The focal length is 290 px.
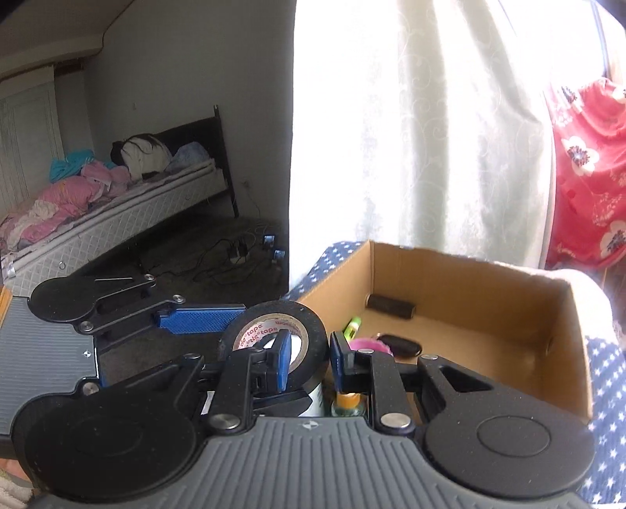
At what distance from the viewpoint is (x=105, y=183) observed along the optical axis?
63.33 inches

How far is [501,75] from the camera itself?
2.308 feet

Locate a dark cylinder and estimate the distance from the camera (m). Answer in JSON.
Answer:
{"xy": [391, 307], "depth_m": 0.426}

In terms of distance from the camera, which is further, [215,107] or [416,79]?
[215,107]

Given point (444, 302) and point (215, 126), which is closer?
point (444, 302)

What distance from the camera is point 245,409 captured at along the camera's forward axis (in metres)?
0.061

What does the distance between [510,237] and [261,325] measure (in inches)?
45.89

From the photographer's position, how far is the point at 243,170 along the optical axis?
2.178 m

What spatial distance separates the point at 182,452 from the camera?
0.043 metres

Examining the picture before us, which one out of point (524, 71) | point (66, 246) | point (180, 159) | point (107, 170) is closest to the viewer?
point (524, 71)

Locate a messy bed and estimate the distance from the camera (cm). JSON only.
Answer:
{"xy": [98, 195], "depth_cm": 154.4}

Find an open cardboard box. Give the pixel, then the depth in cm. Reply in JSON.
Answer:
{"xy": [508, 282], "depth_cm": 31.2}

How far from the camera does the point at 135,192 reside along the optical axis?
167.4 centimetres

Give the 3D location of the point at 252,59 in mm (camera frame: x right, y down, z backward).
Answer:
(-423, -1511, -1719)

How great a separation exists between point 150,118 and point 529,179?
10.169 feet

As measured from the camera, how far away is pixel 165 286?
5.055 ft

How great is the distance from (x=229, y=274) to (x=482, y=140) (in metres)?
1.389

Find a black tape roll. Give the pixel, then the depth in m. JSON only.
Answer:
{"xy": [315, 336], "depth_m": 0.136}

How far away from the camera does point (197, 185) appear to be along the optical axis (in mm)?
1976

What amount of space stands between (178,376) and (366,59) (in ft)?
2.145

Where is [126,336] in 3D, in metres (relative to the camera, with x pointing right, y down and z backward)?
(-0.114, 0.043, -0.151)
